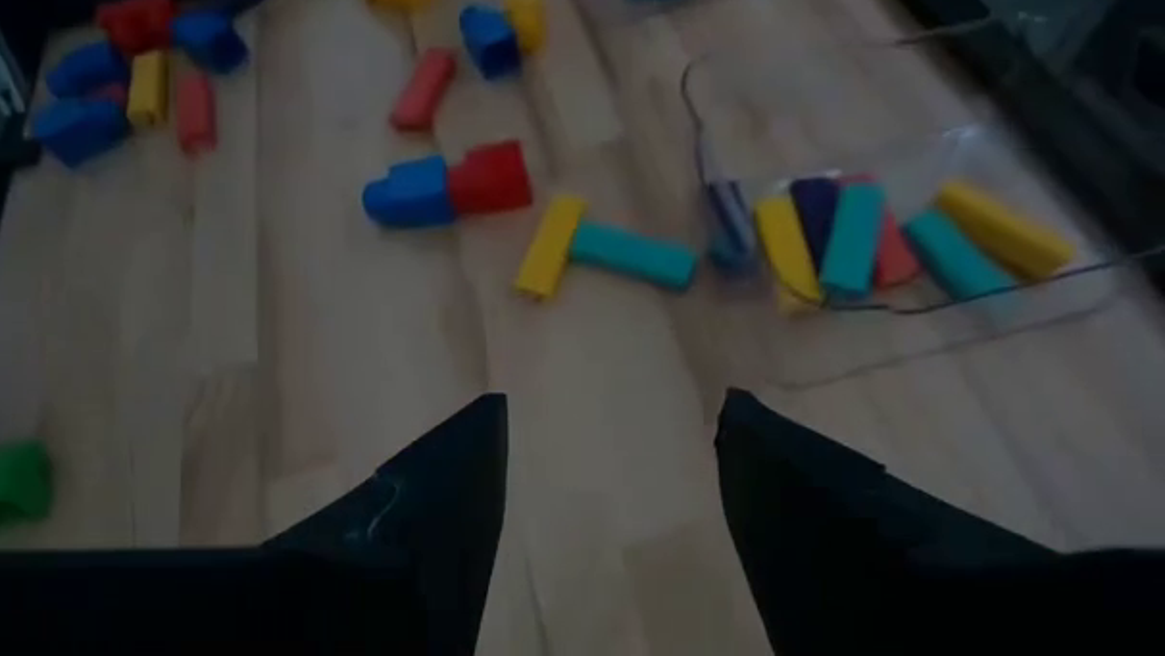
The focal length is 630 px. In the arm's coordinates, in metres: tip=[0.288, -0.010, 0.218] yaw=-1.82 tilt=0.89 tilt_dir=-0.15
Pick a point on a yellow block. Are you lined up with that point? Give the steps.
Yellow block: at (1017, 241)
Going straight down, the gripper lands at: (633, 583)
Gap right in the image ≈ 0.231 m
Gap up in the image ≈ 0.176 m
Image right, in the arm's axes = (cos(yaw), sin(yaw)) = (cos(-1.82), sin(-1.82)) = (-0.247, -0.969)
Image up, in the arm's axes = (-sin(yaw), cos(yaw)) = (0.969, -0.247)
Move = gap right · image right + gap up · image up = 0.231 · (-0.247, -0.969) + 0.176 · (0.969, -0.247) = (0.113, -0.267) m
Goal = tip + move = (0.288, -0.010) + (0.113, -0.267) = (0.401, -0.277) m
Length of the move = √(0.113² + (-0.267)²) = 0.290 m
Lined up (within 0.02 m)? 0.290 ≥ 0.02, so no
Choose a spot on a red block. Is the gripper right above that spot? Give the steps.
Red block: at (416, 108)
Going straight down, the gripper lands at: (633, 583)
Gap right in the image ≈ -0.143 m
Gap up in the image ≈ 0.325 m
Image right, in the arm's axes = (cos(yaw), sin(yaw)) = (cos(-1.82), sin(-1.82)) = (-0.247, -0.969)
Image up, in the arm's axes = (-sin(yaw), cos(yaw)) = (0.969, -0.247)
Move = gap right · image right + gap up · image up = -0.143 · (-0.247, -0.969) + 0.325 · (0.969, -0.247) = (0.350, 0.058) m
Goal = tip + move = (0.288, -0.010) + (0.350, 0.058) = (0.638, 0.048) m
Length of the move = √(0.350² + 0.058²) = 0.355 m
Lined up (within 0.02 m)? 0.355 ≥ 0.02, so no
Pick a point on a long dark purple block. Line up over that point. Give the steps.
Long dark purple block: at (812, 191)
Going straight down, the gripper lands at: (633, 583)
Gap right in the image ≈ 0.124 m
Gap up in the image ≈ 0.221 m
Image right, in the arm's axes = (cos(yaw), sin(yaw)) = (cos(-1.82), sin(-1.82)) = (-0.247, -0.969)
Image up, in the arm's axes = (-sin(yaw), cos(yaw)) = (0.969, -0.247)
Move = gap right · image right + gap up · image up = 0.124 · (-0.247, -0.969) + 0.221 · (0.969, -0.247) = (0.184, -0.175) m
Goal = tip + move = (0.288, -0.010) + (0.184, -0.175) = (0.472, -0.185) m
Length of the move = √(0.184² + (-0.175)²) = 0.254 m
Already lined up (within 0.02 m)? 0.254 ≥ 0.02, so no
